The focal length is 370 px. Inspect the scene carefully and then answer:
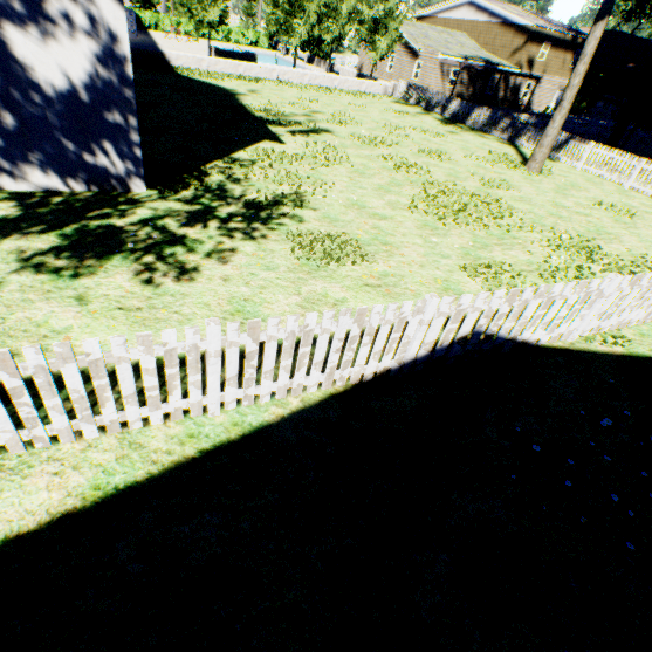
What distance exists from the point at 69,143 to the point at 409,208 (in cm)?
804

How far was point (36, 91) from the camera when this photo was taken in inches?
255

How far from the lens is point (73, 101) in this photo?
6759mm

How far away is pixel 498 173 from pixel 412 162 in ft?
12.3

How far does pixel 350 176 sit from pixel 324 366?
28.3 ft

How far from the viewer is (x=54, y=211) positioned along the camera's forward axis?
22.7 feet

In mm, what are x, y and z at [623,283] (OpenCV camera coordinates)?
(4612, -667, 5956)

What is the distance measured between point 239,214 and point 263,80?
23.2 m

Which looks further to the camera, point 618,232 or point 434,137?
point 434,137

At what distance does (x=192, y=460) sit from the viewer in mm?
3700

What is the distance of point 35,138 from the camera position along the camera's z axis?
690 cm

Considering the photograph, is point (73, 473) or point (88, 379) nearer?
point (73, 473)

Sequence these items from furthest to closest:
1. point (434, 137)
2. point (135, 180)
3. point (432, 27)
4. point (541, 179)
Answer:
point (432, 27)
point (434, 137)
point (541, 179)
point (135, 180)

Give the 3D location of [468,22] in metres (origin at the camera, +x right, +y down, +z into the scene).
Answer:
(16.13, -34.45, 41.67)

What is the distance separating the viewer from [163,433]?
12.7ft

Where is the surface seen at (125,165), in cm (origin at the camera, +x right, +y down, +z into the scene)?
(-431, -345, 778)

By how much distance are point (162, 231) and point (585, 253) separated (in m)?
10.3

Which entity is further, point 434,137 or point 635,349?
point 434,137

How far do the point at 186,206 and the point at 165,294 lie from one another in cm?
332

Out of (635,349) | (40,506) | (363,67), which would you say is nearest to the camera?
(40,506)

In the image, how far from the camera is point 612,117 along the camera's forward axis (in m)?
22.0

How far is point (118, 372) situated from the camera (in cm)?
324

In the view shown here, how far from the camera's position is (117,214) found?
7237mm
